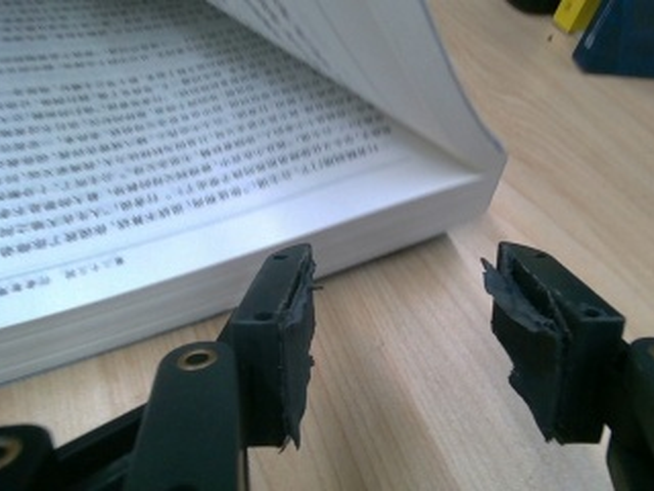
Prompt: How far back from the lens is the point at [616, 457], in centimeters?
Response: 6.5 centimeters

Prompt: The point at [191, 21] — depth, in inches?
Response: 7.1 inches

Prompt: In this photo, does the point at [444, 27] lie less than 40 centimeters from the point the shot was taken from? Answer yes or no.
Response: Yes

